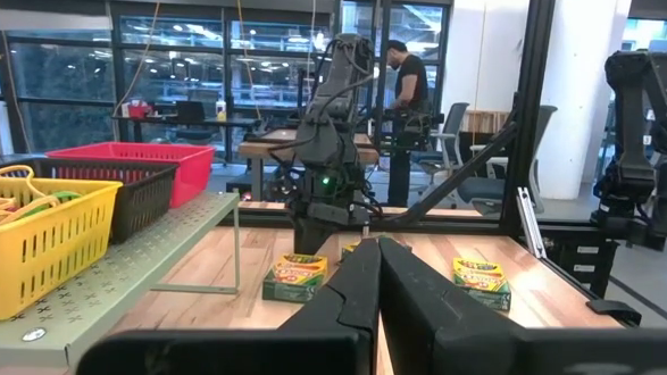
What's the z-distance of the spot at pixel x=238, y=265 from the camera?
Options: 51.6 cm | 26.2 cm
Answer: 51.6 cm
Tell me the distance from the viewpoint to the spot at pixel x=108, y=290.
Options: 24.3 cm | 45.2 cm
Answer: 24.3 cm
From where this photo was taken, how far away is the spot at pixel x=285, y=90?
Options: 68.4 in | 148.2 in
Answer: 148.2 in
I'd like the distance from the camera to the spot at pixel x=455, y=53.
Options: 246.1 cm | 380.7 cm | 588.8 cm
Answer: 380.7 cm
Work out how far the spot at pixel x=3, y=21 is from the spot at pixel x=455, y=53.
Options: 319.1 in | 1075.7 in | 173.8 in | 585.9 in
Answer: 173.8 in
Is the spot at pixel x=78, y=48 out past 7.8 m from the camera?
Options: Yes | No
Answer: No
